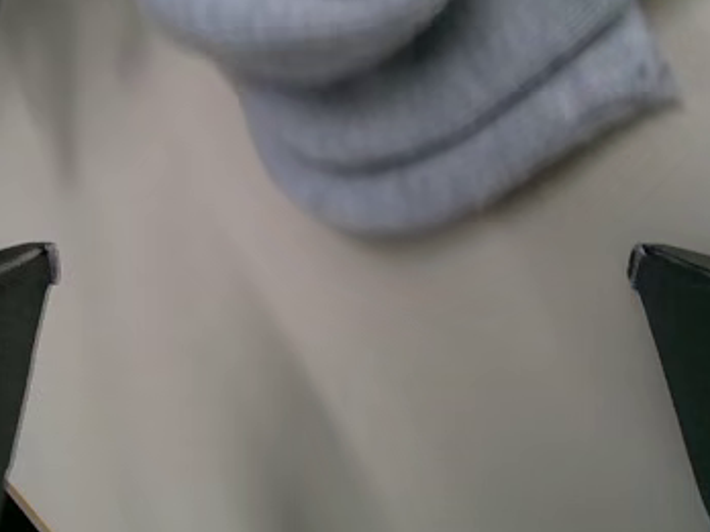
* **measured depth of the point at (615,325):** 108 mm
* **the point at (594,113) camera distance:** 103 mm
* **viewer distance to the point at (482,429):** 120 mm
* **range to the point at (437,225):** 123 mm
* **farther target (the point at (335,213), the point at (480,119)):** the point at (335,213)
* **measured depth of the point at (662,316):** 96 mm
